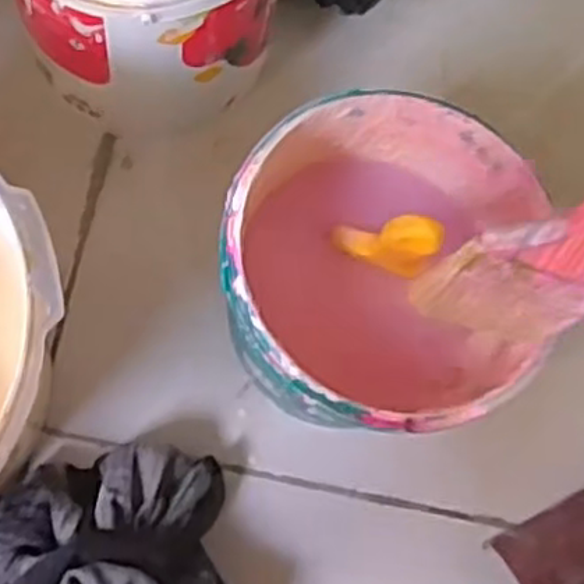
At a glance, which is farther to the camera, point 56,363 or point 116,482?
point 56,363

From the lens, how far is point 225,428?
0.549 m

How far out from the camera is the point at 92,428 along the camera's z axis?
0.541 metres

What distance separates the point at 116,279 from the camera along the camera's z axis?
1.852 feet

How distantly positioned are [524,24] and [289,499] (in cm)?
36.0

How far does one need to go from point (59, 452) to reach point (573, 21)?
44.8 cm

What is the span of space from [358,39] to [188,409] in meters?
0.281

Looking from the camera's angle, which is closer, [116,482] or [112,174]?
[116,482]

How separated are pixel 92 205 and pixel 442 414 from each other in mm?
272

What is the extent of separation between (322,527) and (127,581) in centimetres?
13.5

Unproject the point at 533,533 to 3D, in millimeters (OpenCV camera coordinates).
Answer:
(132, 129, 542)

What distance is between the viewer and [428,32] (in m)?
0.623

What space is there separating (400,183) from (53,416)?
0.250 m

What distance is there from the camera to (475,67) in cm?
61.4

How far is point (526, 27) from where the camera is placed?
62.1 cm

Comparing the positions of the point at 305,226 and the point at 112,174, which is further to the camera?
the point at 112,174

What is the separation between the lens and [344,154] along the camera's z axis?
50.5 centimetres

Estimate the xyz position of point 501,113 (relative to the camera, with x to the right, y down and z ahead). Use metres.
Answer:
(0.141, -0.122, 0.598)

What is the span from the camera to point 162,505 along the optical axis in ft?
1.647

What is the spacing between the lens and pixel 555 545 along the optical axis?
0.536 metres

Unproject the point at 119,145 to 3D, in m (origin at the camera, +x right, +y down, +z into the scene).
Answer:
(-0.117, -0.098, 0.577)
